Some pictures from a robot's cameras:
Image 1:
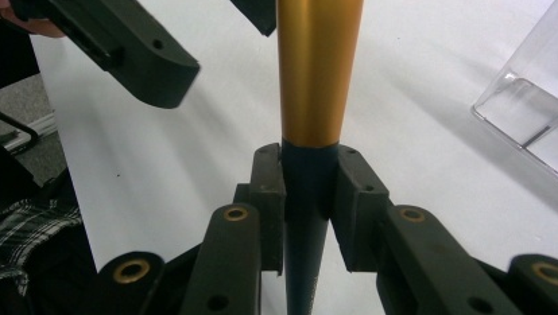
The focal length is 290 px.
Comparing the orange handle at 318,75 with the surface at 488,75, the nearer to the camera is the orange handle at 318,75.
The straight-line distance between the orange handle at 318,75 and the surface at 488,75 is two hundred thirty-four millimetres.
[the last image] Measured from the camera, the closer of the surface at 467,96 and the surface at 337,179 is the surface at 337,179.
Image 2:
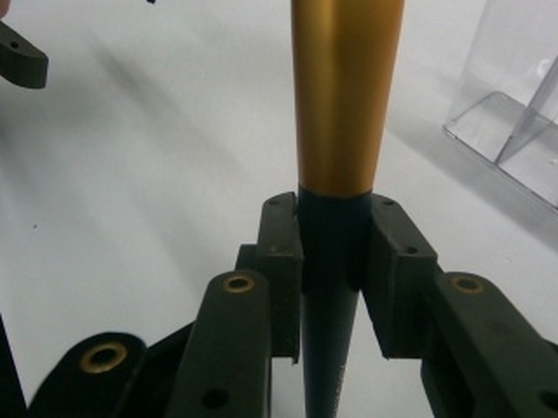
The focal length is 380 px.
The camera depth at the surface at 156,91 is two hundred ninety-eight millimetres.
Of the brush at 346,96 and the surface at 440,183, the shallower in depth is the brush at 346,96.
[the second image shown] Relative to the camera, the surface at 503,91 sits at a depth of one hundred ninety-three millimetres.
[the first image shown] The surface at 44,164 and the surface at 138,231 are one thousand seventy-four millimetres apart.
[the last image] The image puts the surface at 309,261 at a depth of ninety-one millimetres.
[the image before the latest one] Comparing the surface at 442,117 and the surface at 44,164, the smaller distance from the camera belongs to the surface at 442,117.
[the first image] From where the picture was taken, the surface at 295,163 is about eighty-six millimetres away.
